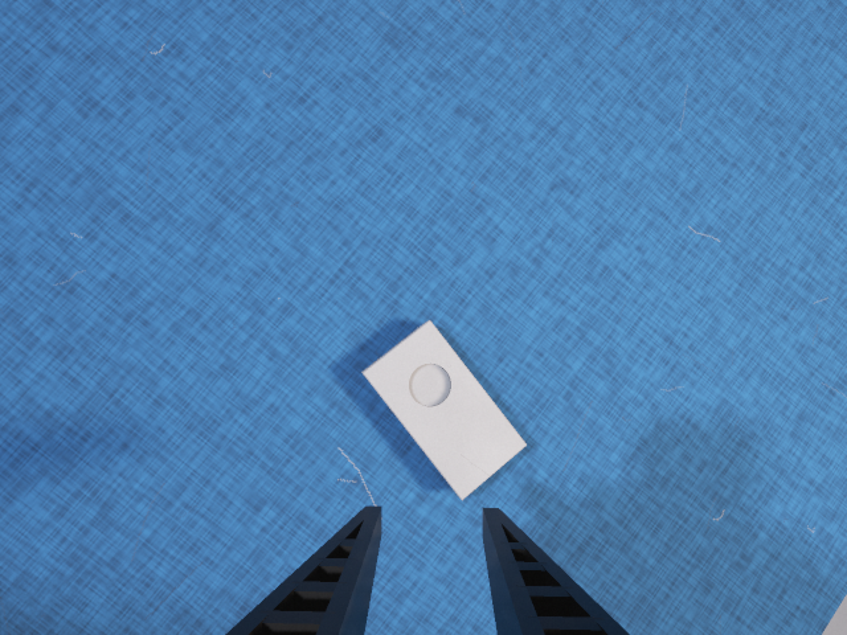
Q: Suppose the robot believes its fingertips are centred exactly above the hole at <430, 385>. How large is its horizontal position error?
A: About 0.028 metres.
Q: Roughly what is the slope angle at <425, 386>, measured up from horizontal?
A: About 0°.
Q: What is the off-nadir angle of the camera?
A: About 9°.
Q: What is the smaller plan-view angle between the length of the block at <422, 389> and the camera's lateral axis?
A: About 52°.
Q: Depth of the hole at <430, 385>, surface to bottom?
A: About 0.004 metres.
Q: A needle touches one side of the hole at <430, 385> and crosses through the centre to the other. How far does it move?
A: About 0.018 metres.
